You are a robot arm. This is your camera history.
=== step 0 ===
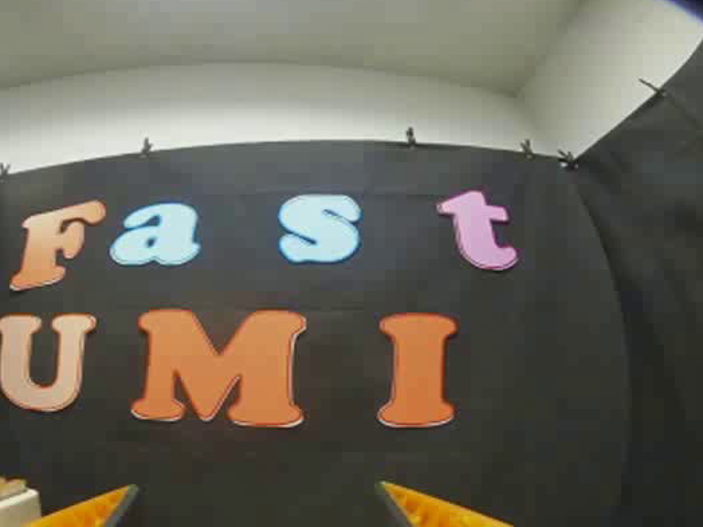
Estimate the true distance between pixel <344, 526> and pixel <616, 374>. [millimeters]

721

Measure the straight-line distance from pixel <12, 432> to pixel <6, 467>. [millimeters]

100

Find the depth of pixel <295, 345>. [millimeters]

823

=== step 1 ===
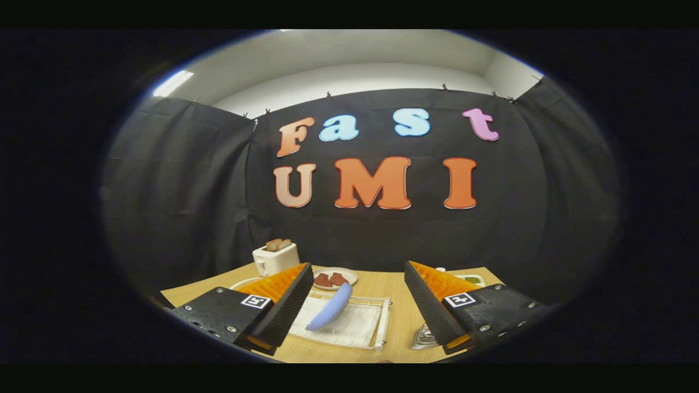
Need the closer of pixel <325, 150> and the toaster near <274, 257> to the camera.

toaster near <274, 257>

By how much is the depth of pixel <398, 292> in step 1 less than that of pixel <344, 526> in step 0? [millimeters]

109

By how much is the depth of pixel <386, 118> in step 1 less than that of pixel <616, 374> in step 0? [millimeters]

129

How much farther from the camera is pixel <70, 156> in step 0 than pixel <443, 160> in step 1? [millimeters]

651

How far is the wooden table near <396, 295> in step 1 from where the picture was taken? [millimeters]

560

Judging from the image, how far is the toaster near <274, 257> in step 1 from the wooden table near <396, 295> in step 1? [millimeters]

469

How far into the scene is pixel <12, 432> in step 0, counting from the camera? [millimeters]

676

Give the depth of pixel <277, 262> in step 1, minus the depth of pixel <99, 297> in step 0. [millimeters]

-242

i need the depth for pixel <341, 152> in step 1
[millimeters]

796

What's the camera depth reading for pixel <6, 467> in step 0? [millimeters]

637

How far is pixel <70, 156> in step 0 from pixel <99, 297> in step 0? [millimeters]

874

